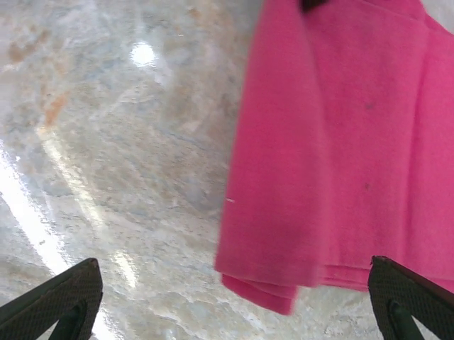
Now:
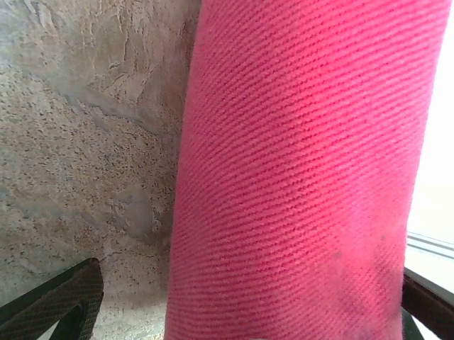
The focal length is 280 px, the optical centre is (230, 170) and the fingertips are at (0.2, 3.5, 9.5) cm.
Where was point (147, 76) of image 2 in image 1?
[200, 121]
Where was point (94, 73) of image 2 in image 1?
[173, 121]
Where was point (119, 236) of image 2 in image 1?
[181, 199]
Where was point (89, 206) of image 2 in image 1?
[167, 178]
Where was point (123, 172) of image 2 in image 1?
[184, 166]
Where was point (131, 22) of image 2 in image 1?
[191, 99]
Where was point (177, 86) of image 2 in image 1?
[218, 125]
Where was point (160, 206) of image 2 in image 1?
[207, 189]
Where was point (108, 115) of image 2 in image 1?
[179, 138]
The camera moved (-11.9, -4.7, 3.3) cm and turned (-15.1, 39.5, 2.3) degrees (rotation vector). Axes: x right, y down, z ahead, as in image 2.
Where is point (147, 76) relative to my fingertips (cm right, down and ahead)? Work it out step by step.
In image 1: (200, 121)
Lens distortion: small
Corrected for the turn = (200, 121) rotated by (15.1, -39.5, -2.3) degrees = (-85, 0)
Parallax in x = -85 - 147 = -232 px
Pixels from centre = -85 - 230 = -315 px
Depth = (focal length × move right - pixels from centre × move ahead) / parallax = (280 × (-11.9) - (-315) × 3.3) / (-232) = (-3332 - (-1039.5)) / (-232) = -2292.5 / (-232) = 9.9 cm
Right of the camera = (x - centre x) × depth / focal length = (147 - 230) × 9.9 / 280 = -2.9 cm
Down from the camera = (y - centre y) × depth / focal length = (76 - 170) × 9.9 / 280 = -3.3 cm
Offset = (right, down, depth) - fingertips = (-2.9, -3.3, 9.9) - (0.2, 3.5, 9.5) = (-3.1, -6.8, 0.4) cm
Would closing now pinch that exact spot? no
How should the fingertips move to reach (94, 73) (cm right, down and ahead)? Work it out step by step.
In image 1: (173, 121)
Lens distortion: small
Corrected for the turn = (173, 121) rotated by (15.1, -39.5, -2.3) degrees = (-155, -13)
Parallax in x = -155 - 94 = -249 px
Pixels from centre = -155 - 230 = -385 px
Depth = (focal length × move right - pixels from centre × move ahead) / parallax = (280 × (-11.9) - (-385) × 3.3) / (-249) = (-3332 - (-1270.5)) / (-249) = -2061.5 / (-249) = 8.3 cm
Right of the camera = (x - centre x) × depth / focal length = (94 - 230) × 8.3 / 280 = -4.0 cm
Down from the camera = (y - centre y) × depth / focal length = (73 - 170) × 8.3 / 280 = -2.9 cm
Offset = (right, down, depth) - fingertips = (-4.0, -2.9, 8.3) - (0.2, 3.5, 9.5) = (-4.2, -6.4, -1.2) cm
Would closing now pinch that exact spot? no
